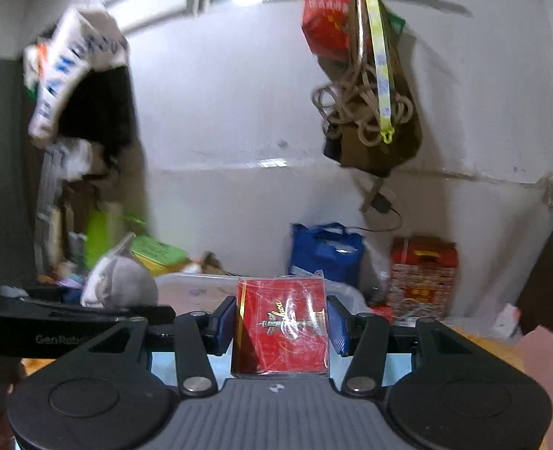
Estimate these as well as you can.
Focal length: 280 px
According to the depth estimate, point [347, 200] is 96 cm from the camera.
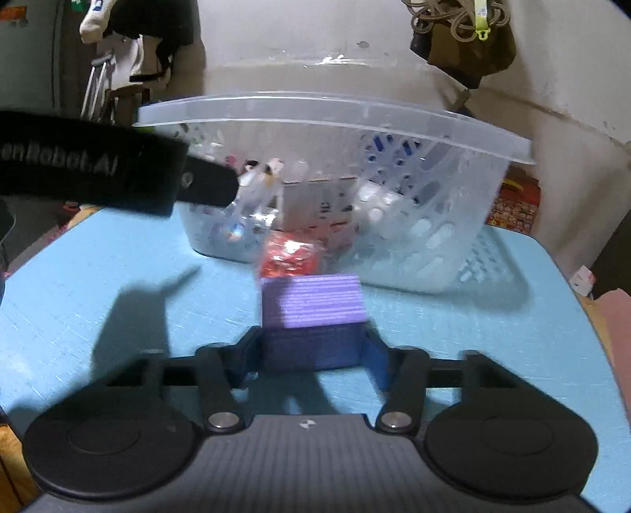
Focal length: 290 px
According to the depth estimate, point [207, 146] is 17 cm from the camera.
